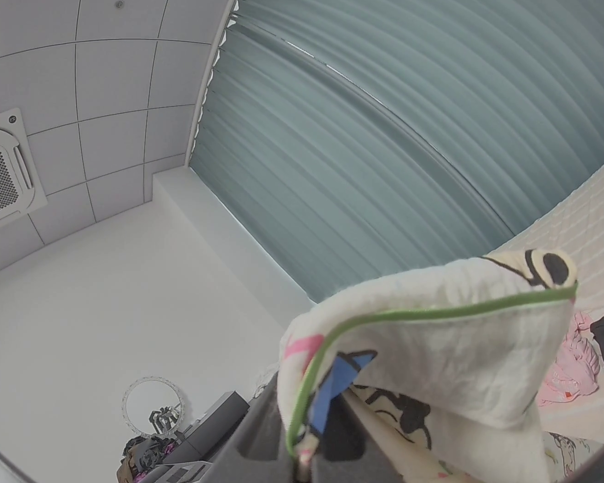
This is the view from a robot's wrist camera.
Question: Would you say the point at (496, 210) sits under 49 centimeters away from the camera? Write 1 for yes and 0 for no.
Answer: 0

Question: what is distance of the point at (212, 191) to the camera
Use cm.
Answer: 252.8

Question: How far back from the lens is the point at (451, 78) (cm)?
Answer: 98.9

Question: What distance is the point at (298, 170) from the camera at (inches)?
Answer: 70.8

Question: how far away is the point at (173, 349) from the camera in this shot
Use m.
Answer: 1.787

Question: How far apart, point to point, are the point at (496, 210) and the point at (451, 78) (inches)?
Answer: 30.2

